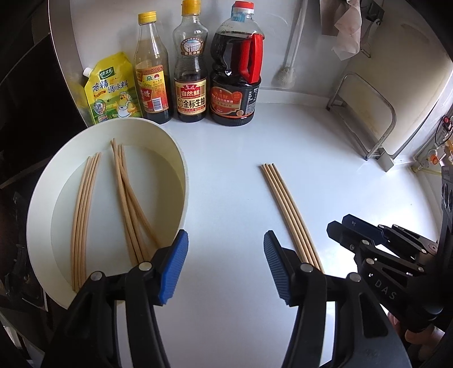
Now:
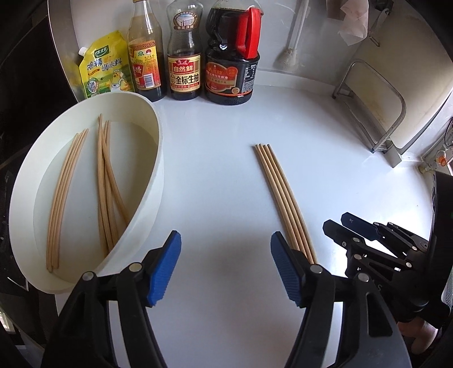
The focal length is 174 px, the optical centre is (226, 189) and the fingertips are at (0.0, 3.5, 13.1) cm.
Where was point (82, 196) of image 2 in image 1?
[105, 219]
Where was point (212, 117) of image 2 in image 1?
[218, 138]
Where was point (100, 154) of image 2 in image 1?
[119, 177]
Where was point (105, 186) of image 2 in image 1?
[129, 209]
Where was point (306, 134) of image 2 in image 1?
[305, 150]
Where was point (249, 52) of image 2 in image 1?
[252, 77]
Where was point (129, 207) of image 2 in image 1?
[157, 229]
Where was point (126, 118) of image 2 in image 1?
[139, 142]
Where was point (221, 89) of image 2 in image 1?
[226, 111]
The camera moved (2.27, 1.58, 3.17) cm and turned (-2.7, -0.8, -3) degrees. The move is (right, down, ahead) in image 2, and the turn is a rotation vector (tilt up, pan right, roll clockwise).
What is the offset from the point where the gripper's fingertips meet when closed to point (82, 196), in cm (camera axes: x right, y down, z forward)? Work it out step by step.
Match in image 1: (105, 219)
Lens distortion: too large to triangulate
Estimated depth ≈ 17.7 cm
Right of the camera ≈ -19.7 cm
Down from the camera ≈ 1.0 cm
From the fingertips = (right, down, depth) − fingertips = (-19.7, 1.0, 17.7) − (0.0, 3.5, 13.1) = (-19.7, -2.5, 4.6) cm
Between the fingers? no
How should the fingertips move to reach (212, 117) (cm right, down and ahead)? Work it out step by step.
Match in image 1: (218, 138)
Lens distortion: too large to triangulate
Estimated depth ≈ 29.3 cm
Right of the camera ≈ -2.5 cm
Down from the camera ≈ -13.0 cm
From the fingertips = (right, down, depth) − fingertips = (-2.5, -13.0, 29.3) − (0.0, 3.5, 13.1) = (-2.5, -16.5, 16.2) cm
Between the fingers? no
